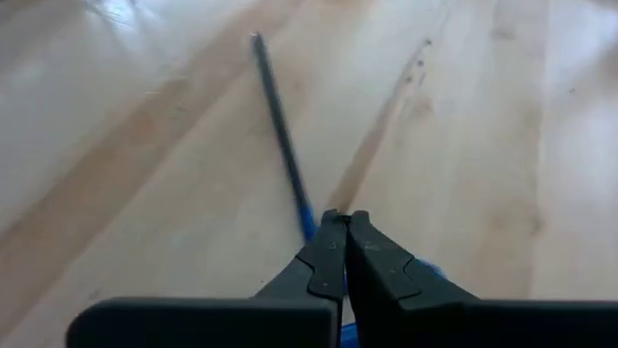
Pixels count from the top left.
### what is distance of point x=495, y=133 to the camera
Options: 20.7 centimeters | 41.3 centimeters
20.7 centimeters

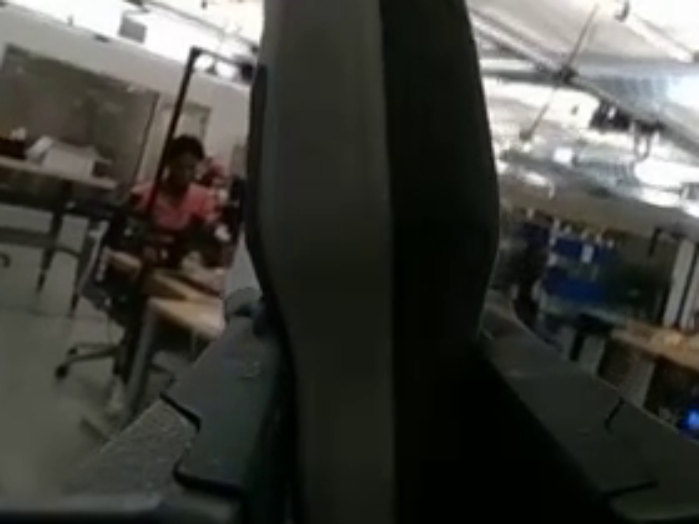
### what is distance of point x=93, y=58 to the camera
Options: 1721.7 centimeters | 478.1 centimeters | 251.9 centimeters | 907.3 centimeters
478.1 centimeters

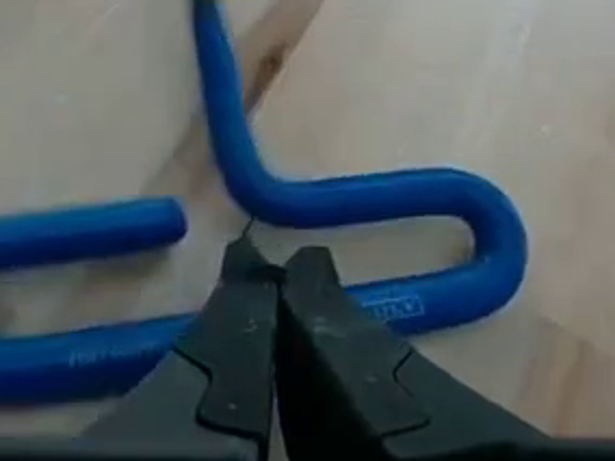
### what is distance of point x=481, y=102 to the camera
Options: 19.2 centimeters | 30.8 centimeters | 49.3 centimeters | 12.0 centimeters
12.0 centimeters

